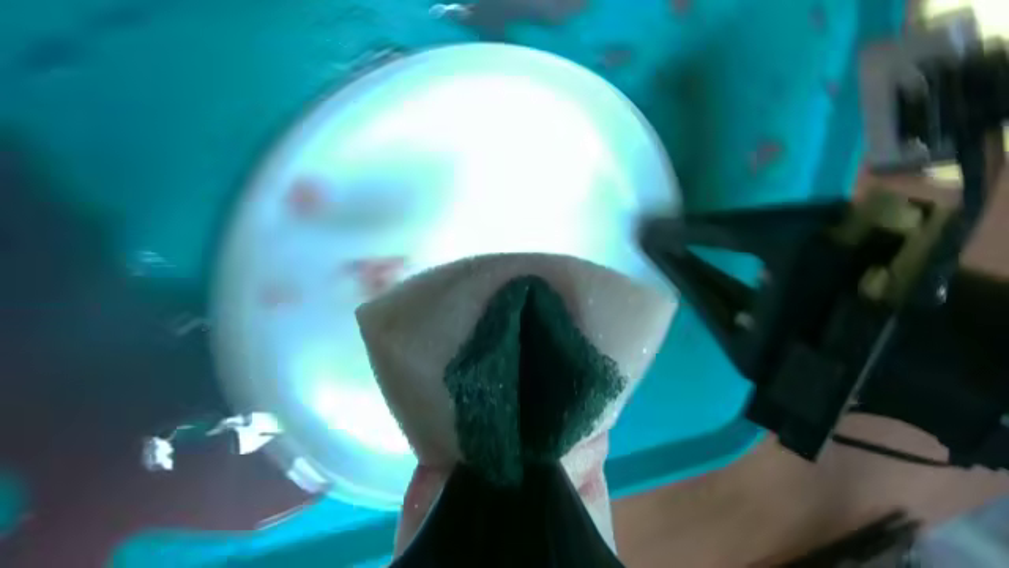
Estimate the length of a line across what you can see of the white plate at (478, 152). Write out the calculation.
Physical size ≈ 19.6 cm
Opposite edges: (238, 406), (614, 90)
Size in pixels = √((614 - 238)² + (406 - 90)²) = 491 px
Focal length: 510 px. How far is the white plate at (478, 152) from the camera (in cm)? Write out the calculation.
Distance from the camera = focal length × physical size / size in pixels = 510 × 19.6 / 491 = 20.4 cm
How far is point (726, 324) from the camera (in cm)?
21.5
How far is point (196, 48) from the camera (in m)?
0.151
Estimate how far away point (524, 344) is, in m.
0.086
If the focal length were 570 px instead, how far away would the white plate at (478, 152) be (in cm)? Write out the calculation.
Distance from the camera = focal length × physical size / size in pixels = 570 × 19.6 / 491 = 22.8 cm
